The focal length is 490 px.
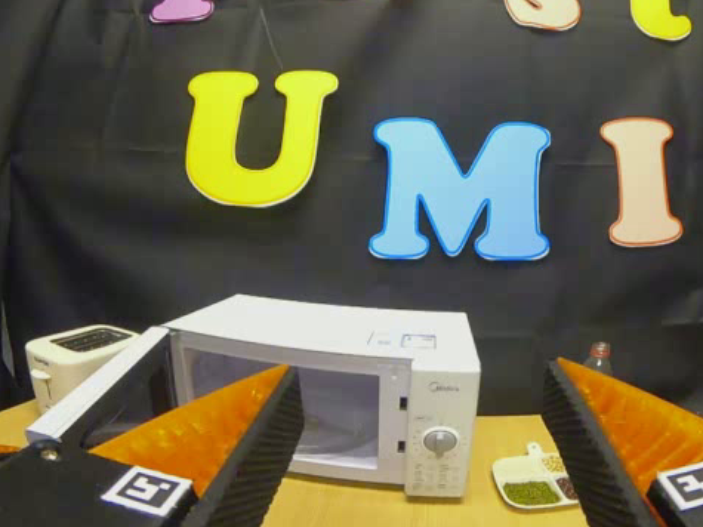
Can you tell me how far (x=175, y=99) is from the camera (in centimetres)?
90.2

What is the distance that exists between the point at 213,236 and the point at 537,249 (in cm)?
62.2

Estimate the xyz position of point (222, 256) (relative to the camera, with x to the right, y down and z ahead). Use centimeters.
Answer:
(-25.2, -0.8, 90.7)

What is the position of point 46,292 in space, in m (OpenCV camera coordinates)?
(-0.726, 0.117, 0.966)

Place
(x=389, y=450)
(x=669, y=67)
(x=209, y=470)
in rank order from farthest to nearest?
(x=669, y=67), (x=389, y=450), (x=209, y=470)

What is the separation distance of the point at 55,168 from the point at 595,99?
1208mm

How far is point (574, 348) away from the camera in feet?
2.74

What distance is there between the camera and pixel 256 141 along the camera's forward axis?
0.88m

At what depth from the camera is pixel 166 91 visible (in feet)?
2.96

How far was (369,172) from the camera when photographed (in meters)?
0.87

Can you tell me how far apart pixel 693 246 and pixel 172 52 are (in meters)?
1.21

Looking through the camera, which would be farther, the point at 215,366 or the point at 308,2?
the point at 308,2

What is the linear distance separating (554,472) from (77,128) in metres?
1.18

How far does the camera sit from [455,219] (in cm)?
85.4

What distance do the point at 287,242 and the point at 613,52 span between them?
2.643 ft

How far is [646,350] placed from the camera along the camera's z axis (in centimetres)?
80.7

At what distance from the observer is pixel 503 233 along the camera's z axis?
0.84m

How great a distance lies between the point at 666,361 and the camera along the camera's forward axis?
79.9 cm

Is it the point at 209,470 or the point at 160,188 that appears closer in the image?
the point at 209,470

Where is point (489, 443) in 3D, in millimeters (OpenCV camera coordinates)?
(207, 341, 702)

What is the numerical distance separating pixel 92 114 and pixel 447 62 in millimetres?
797

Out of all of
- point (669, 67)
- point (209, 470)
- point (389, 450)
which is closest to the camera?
point (209, 470)

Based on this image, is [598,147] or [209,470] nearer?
[209,470]
